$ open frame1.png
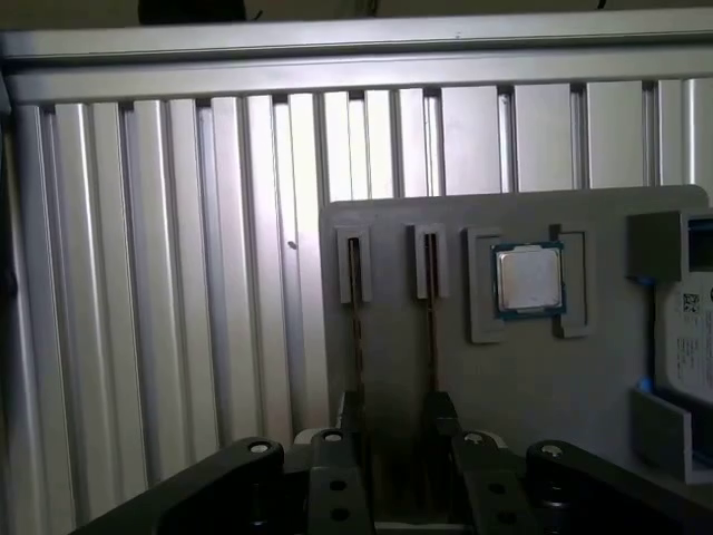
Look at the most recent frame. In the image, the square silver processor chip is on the right.
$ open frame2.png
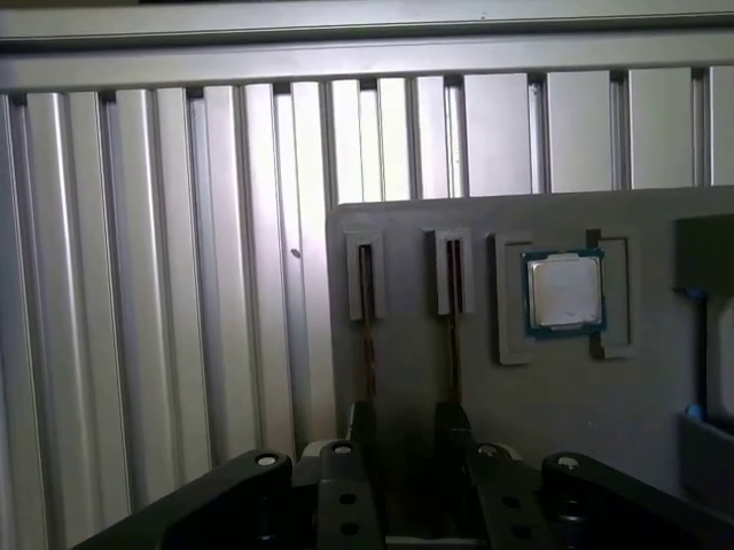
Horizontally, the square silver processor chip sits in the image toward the right.
